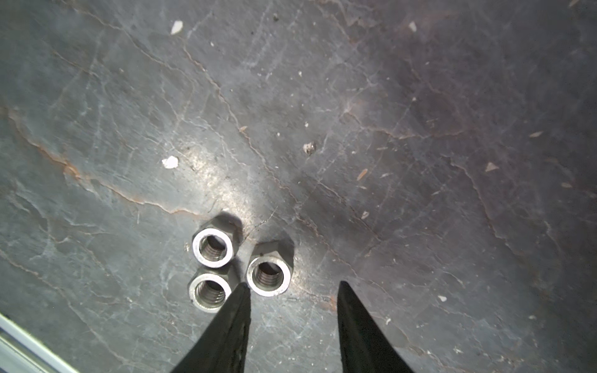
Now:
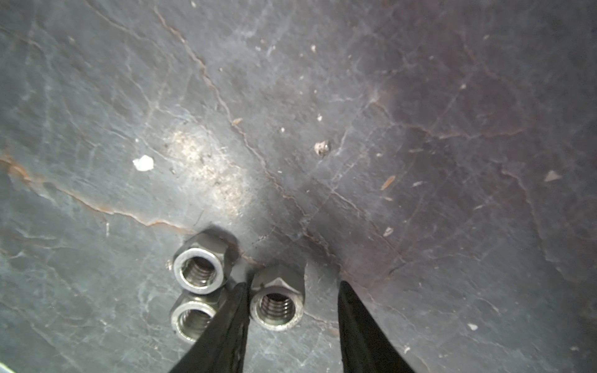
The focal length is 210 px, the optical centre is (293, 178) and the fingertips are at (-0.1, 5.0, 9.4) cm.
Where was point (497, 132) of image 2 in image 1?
[443, 133]
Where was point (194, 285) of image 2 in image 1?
[209, 260]
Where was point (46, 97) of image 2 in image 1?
[99, 112]
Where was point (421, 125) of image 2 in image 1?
[385, 129]
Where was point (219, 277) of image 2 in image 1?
[229, 252]
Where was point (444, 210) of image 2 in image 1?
[408, 196]
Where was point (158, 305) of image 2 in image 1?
[176, 282]
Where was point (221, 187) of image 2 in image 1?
[230, 180]
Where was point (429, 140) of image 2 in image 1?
[391, 140]
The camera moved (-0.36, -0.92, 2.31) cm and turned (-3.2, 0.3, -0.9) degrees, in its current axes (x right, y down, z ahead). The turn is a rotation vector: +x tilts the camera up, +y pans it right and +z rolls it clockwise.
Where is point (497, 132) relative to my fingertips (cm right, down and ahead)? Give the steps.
Same point in image 1: (443, 133)
Lens distortion: small
Corrected for the turn = (443, 133) rotated by (3.2, -0.3, 0.9) degrees = (444, 123)
Parallax in x = 444 - 497 = -53 px
Pixels from centre = 444 - 293 = 151 px
Depth = (focal length * move right - pixels from centre * move ahead) / parallax = (210 * (-0.36) - 151 * 2.31) / (-53) = (-75.6 - 348.81) / (-53) = -424.41 / (-53) = 8.0 cm
Right of the camera = (x - centre x) * depth / focal length = (497 - 293) * 8.0 / 210 = 7.8 cm
Down from the camera = (y - centre y) * depth / focal length = (132 - 178) * 8.0 / 210 = -1.8 cm
From the fingertips = (right, down, depth) - fingertips = (7.8, -1.8, 8.0) - (-0.1, 5.0, 9.4) = (7.9, -6.8, -1.4) cm
Between the fingers? no
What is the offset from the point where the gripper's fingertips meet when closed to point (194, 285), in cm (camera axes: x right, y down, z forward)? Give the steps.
Same point in image 1: (209, 260)
Lens distortion: small
Corrected for the turn = (209, 260) rotated by (3.2, -0.3, 0.9) degrees = (208, 246)
Parallax in y = 246 - 285 = -39 px
Pixels from centre = 246 - 178 = 68 px
Depth = (focal length * move down - pixels from centre * move ahead) / parallax = (210 * (-0.92) - 68 * 2.31) / (-39) = (-193.2 - 157.08) / (-39) = -350.28 / (-39) = 9.0 cm
Right of the camera ~ -4.2 cm
Down from the camera ~ 4.3 cm
From the fingertips = (right, down, depth) - fingertips = (-4.2, 4.3, 9.0) - (-0.1, 5.0, 9.4) = (-4.1, -0.7, -0.4) cm
Between the fingers? maybe
